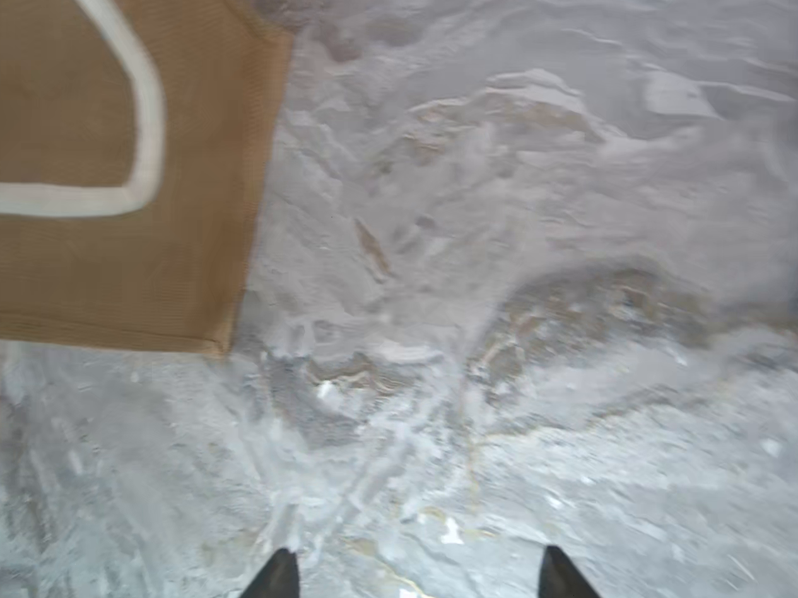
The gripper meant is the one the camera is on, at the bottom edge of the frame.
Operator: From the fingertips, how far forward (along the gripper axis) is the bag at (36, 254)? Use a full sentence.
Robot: Looking down the gripper's axis, the fingertips are behind the bag at (36, 254) by 15.8 centimeters.
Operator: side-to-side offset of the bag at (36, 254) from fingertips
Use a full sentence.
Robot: For the fingers to line up with the bag at (36, 254), the hand should shift 21.0 centimeters left.
